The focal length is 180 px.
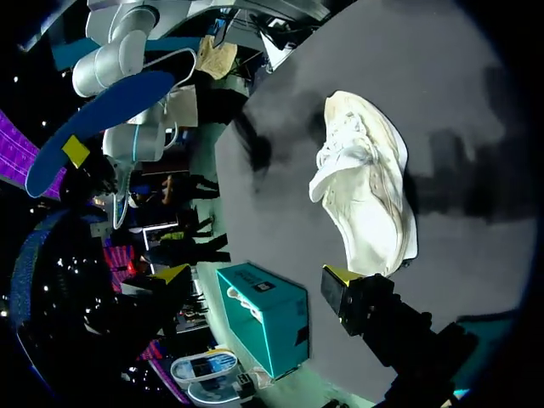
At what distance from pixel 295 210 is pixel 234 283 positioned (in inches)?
12.25

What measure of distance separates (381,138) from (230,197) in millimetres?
692

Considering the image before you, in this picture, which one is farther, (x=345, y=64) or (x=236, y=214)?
(x=236, y=214)

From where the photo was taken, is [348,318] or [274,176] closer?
[348,318]

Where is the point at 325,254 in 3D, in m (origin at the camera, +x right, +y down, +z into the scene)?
(0.131, 0.111, 0.365)

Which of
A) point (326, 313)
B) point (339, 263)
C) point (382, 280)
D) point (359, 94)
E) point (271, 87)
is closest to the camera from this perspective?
point (382, 280)

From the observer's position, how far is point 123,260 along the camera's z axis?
391.6cm

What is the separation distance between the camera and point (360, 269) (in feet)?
0.648

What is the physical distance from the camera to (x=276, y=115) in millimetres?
450

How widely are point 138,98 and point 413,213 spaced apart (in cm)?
41.4

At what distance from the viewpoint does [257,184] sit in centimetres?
58.0

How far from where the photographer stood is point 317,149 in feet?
1.157

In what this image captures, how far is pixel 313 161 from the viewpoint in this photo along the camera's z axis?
1.209ft

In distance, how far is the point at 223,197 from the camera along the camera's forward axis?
896 mm

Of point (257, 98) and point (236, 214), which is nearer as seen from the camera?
point (257, 98)

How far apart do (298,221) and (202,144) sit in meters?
3.788

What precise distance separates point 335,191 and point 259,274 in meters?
0.465

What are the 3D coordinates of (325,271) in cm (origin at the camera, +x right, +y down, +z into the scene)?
(3.6, 4.1, 9.9)

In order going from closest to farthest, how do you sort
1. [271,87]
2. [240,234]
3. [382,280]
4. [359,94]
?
[382,280] < [359,94] < [271,87] < [240,234]

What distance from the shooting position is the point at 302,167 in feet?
1.308

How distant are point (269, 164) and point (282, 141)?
3.41 inches

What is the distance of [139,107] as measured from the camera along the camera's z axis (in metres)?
0.181

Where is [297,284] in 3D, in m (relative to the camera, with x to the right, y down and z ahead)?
(0.090, 0.224, 0.459)
